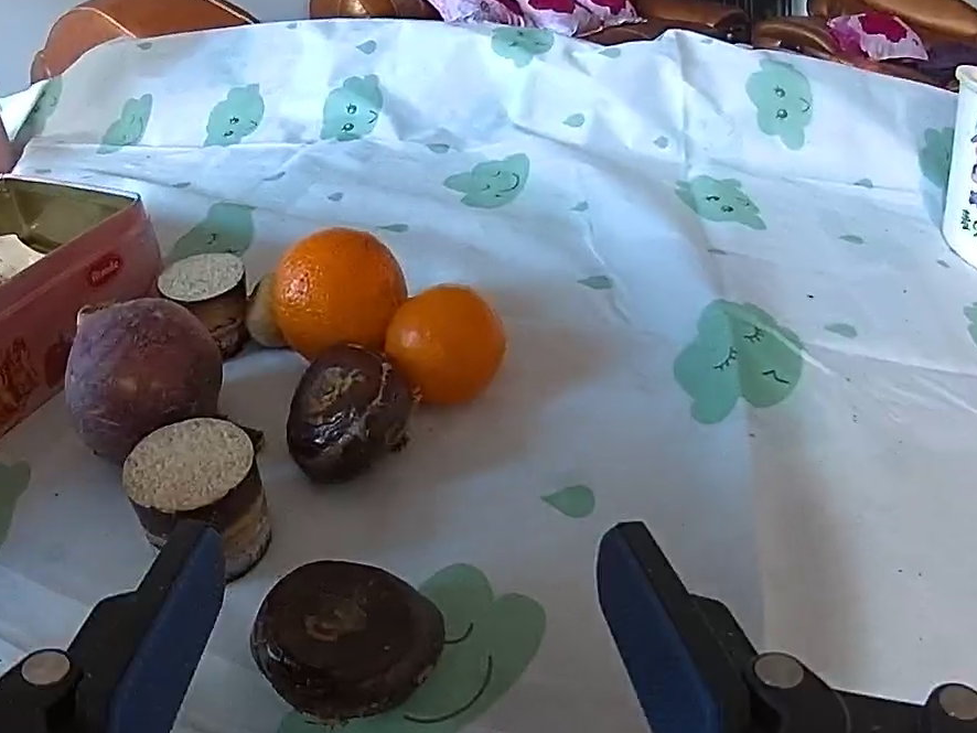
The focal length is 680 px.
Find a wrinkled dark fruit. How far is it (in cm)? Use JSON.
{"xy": [353, 399], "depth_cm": 17.6}
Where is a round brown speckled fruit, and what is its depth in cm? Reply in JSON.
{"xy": [346, 638], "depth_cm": 12.2}
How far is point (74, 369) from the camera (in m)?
0.172
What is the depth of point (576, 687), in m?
0.131
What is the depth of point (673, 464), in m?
0.180
